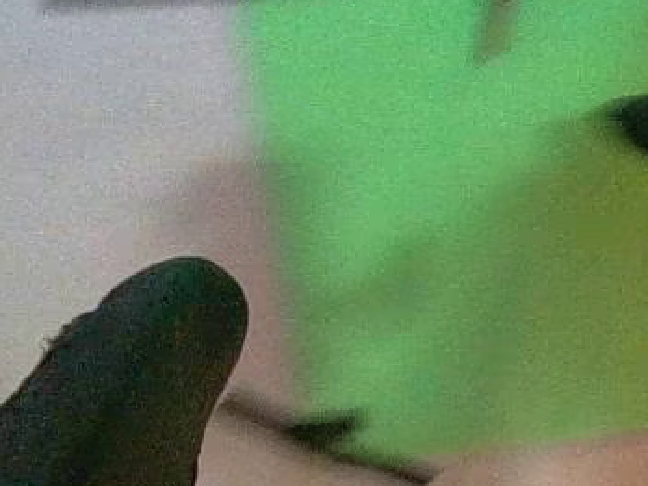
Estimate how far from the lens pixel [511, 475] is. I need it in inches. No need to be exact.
It's about 16 inches away.
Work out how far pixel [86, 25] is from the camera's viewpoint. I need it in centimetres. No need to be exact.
Roughly 28 centimetres.
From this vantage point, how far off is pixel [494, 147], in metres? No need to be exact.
It's about 0.31 metres away.
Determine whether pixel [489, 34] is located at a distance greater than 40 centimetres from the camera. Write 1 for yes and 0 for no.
0
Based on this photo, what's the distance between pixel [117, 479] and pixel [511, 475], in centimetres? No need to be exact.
Around 38 centimetres.
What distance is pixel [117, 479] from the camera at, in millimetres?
Around 70 millimetres.
